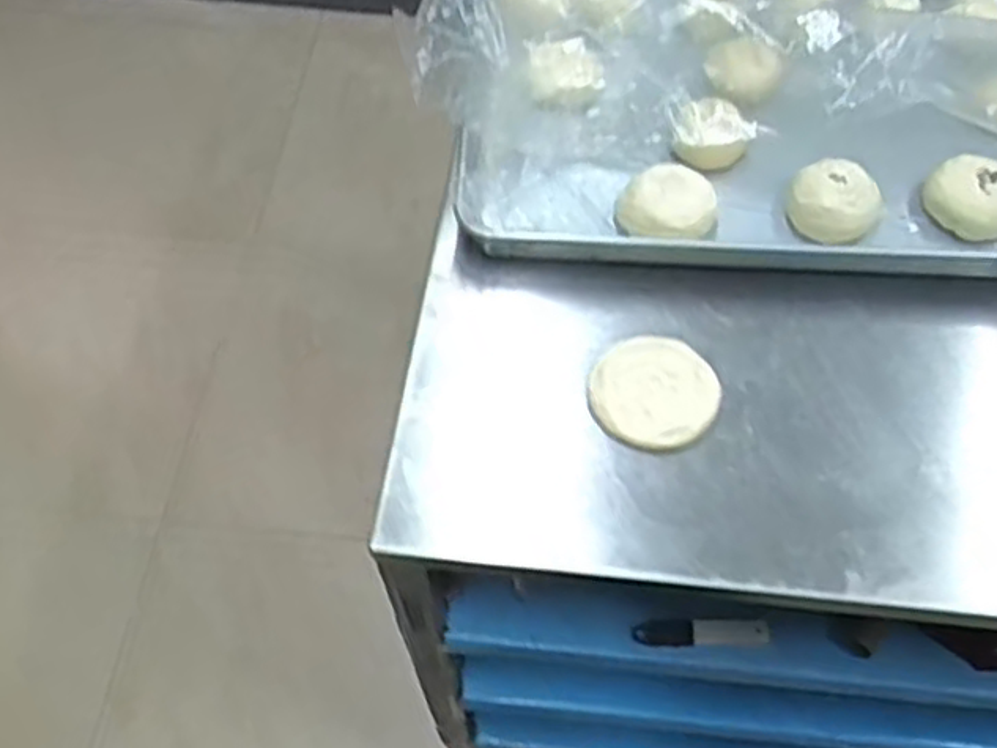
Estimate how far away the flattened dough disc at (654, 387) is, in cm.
74.4
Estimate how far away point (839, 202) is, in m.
0.814
